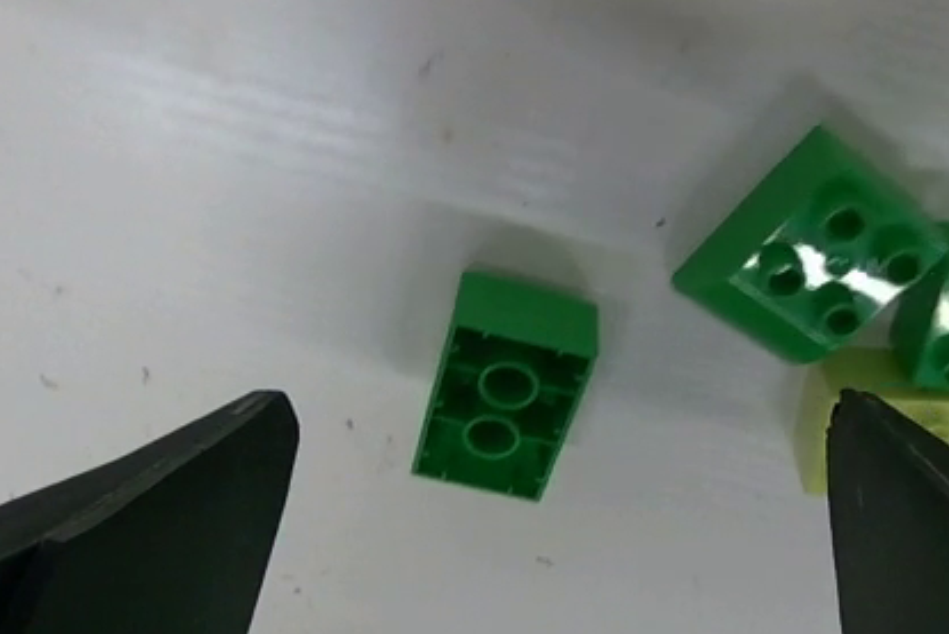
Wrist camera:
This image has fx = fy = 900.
If the picture were rotated 90 degrees clockwise, would the pale yellow-green brick at (x=856, y=367) appear below or above the green brick at (x=522, y=349)?

Below.

Would cropping away the left half of the photo leave the pale yellow-green brick at (x=856, y=367) in it?

Yes.

